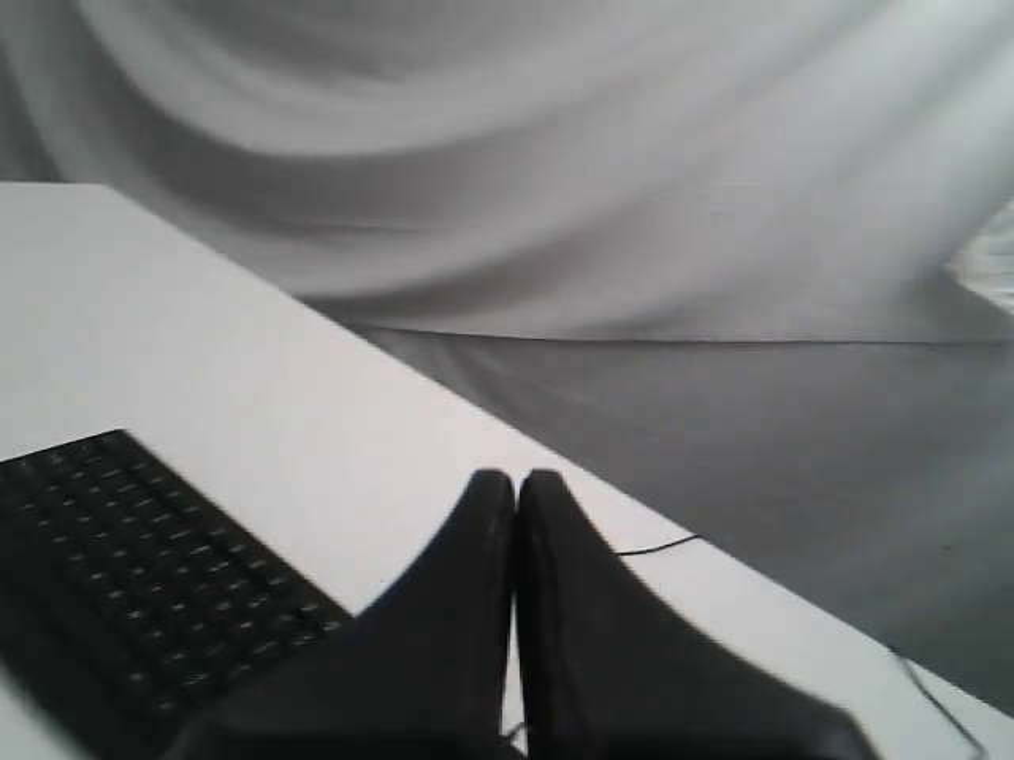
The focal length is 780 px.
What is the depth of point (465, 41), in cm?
109.5
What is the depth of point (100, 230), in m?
0.935
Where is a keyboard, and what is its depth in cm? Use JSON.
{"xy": [146, 605], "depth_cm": 42.2}
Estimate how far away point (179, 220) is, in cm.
142.4
